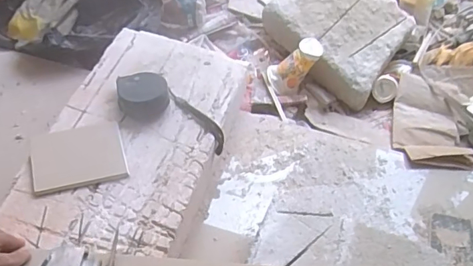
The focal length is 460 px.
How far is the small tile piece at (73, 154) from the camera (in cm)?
55.3
